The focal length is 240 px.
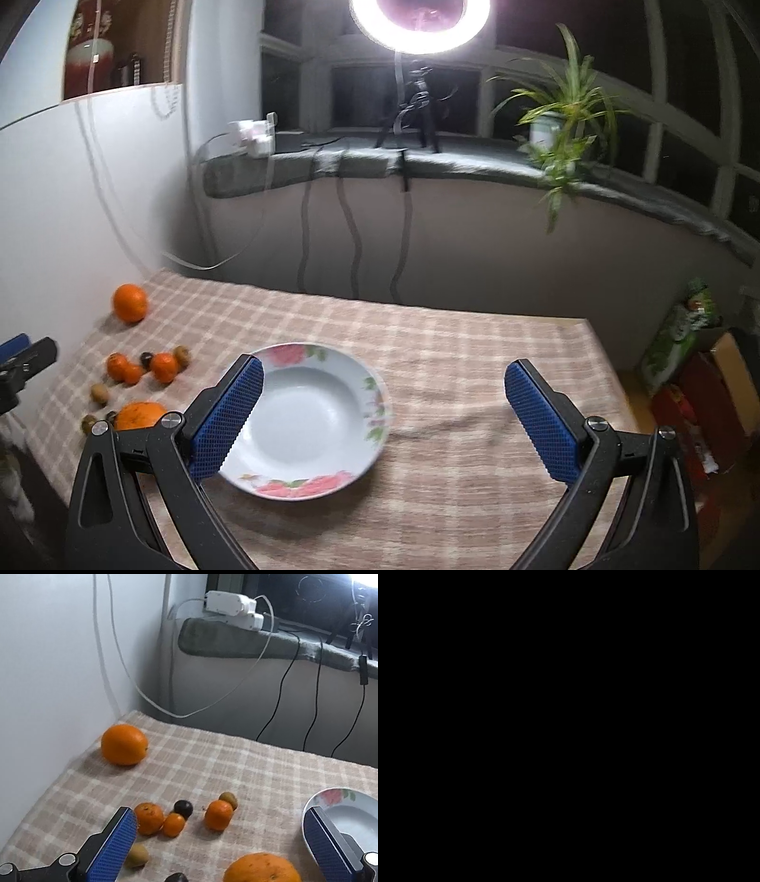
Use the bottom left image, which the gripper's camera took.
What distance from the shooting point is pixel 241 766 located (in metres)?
0.390

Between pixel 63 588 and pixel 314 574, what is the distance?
4.035 ft

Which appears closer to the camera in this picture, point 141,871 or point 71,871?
point 71,871

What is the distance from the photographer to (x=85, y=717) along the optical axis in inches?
15.21

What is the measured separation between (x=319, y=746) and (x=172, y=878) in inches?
19.89

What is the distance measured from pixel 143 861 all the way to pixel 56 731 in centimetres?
22.5

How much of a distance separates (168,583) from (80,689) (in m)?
0.350

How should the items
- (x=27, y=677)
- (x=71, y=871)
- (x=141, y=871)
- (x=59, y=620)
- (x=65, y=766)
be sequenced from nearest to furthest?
1. (x=71, y=871)
2. (x=141, y=871)
3. (x=27, y=677)
4. (x=59, y=620)
5. (x=65, y=766)

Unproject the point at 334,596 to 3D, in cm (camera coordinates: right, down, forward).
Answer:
(73.6, -71.9, 96.7)

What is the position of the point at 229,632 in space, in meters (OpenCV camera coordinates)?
(0.089, -0.223, 0.524)

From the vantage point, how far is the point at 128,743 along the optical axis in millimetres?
359

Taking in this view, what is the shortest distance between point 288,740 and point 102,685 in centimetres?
45.3

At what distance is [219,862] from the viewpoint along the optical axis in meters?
0.238

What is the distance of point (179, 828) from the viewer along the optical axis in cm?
27.0

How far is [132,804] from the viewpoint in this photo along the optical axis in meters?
0.307

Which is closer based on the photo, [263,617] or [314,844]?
[314,844]

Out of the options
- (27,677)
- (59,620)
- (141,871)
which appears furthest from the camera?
(59,620)

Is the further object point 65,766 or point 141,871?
point 65,766

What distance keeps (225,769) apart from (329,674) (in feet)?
1.097

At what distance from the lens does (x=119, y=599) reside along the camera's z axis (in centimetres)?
38.5

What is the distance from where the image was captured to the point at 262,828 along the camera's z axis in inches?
11.14

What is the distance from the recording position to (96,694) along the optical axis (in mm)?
405

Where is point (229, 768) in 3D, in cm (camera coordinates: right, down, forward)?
(6.4, 6.6, 38.3)
